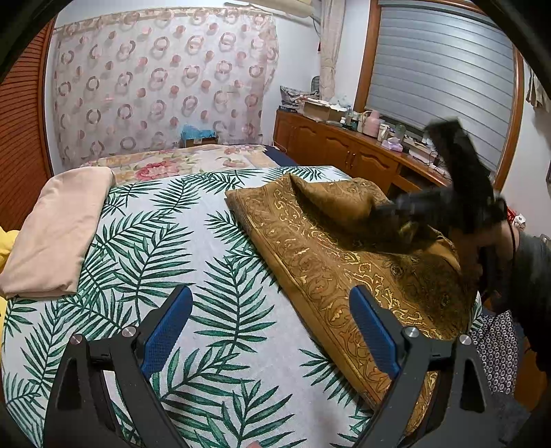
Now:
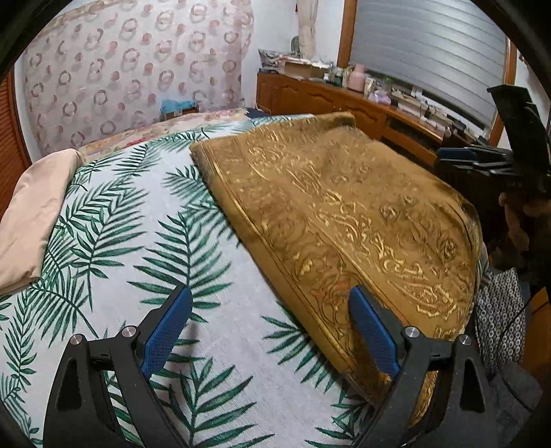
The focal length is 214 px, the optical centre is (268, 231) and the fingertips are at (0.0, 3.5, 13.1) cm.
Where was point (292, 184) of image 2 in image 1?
[320, 245]
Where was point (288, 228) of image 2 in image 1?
[324, 284]
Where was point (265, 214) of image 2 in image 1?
[303, 271]
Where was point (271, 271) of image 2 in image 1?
[307, 315]
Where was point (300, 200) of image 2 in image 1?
[331, 258]
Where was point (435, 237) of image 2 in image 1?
[434, 291]
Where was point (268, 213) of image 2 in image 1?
[306, 270]
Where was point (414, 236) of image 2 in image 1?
[417, 290]
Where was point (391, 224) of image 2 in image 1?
[398, 281]
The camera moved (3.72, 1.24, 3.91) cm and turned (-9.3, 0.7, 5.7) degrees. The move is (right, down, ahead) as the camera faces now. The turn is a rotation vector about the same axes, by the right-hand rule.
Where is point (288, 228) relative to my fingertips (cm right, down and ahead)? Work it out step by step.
Match in image 1: (324, 284)
Lens distortion: small
Without the rotation = (324, 284) rotated by (9.3, -0.7, -5.7) degrees = (323, 243)
Disparity in x = 323 - 288 = 35 px
Pixels from centre = 323 - 268 = 55 px
Depth = (focal length · move right - pixels from centre · move ahead) / disparity = (214 · 3.72 - 55 · 3.91) / 35 = (796.08 - 215.05) / 35 = 581.03 / 35 = 16.6 cm
Right of the camera = (x - centre x) · depth / focal length = (288 - 268) · 16.6 / 214 = 1.6 cm
Down from the camera = (y - centre y) · depth / focal length = (228 - 231) · 16.6 / 214 = -0.2 cm
Offset = (right, down, depth) - fingertips = (1.6, -0.2, 16.6) - (0.0, 3.5, 13.1) = (1.6, -3.7, 3.5) cm
Would closing now pinch that exact spot? no
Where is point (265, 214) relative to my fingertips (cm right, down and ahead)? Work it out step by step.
Match in image 1: (303, 271)
Lens distortion: small
Without the rotation = (303, 271) rotated by (9.3, -0.7, -5.7) degrees = (302, 232)
Disparity in x = 302 - 265 = 37 px
Pixels from centre = 302 - 268 = 34 px
Depth = (focal length · move right - pixels from centre · move ahead) / disparity = (214 · 3.72 - 34 · 3.91) / 37 = (796.08 - 132.94) / 37 = 663.14 / 37 = 17.9 cm
Right of the camera = (x - centre x) · depth / focal length = (265 - 268) · 17.9 / 214 = -0.3 cm
Down from the camera = (y - centre y) · depth / focal length = (214 - 231) · 17.9 / 214 = -1.4 cm
Offset = (right, down, depth) - fingertips = (-0.3, -1.4, 17.9) - (0.0, 3.5, 13.1) = (-0.3, -4.9, 4.8) cm
Would closing now pinch that exact spot? no
